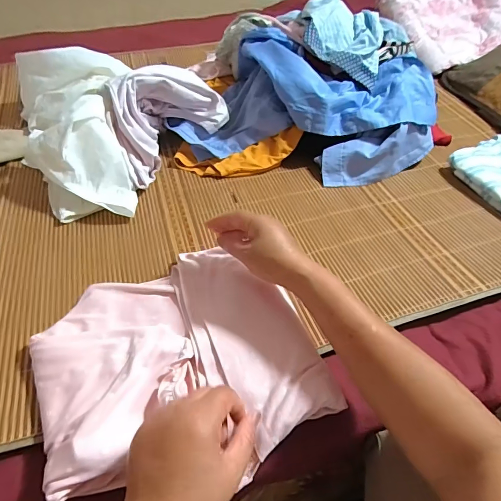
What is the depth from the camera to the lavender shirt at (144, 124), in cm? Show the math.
Edges: (131, 174), (224, 99)
True span across the view ≈ 22.2 cm
Span in pixels = √((224 − 131)² + (174 − 99)²) = 119 px
Focal length ≈ 370 px
Depth = focal length × true span ÷ span in pixels = 370 × 22.2 ÷ 119 = 69.0 cm
